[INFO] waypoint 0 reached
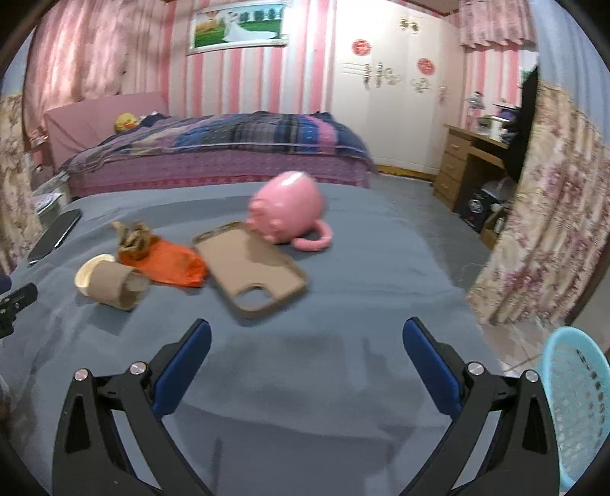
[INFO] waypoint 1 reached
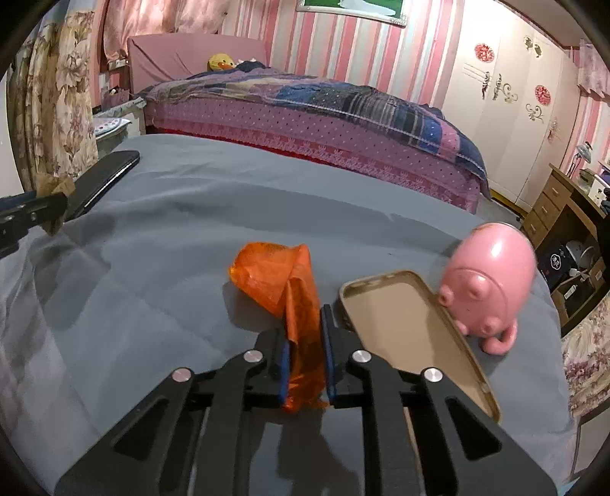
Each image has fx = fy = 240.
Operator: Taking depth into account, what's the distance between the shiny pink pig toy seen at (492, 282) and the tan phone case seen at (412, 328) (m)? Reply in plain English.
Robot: Just about 0.06 m.
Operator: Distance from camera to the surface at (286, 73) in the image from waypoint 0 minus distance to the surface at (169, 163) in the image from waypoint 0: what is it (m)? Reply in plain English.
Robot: 1.27 m farther.
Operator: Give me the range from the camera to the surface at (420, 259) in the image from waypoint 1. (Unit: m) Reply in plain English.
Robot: About 0.19 m from the camera.
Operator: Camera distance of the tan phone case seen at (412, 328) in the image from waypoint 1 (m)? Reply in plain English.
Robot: Roughly 0.14 m from the viewpoint.
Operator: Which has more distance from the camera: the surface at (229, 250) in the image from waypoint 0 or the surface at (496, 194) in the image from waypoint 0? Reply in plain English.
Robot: I'd go with the surface at (496, 194) in the image from waypoint 0.
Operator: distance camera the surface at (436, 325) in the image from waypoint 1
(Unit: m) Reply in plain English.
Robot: It's 0.15 m away.
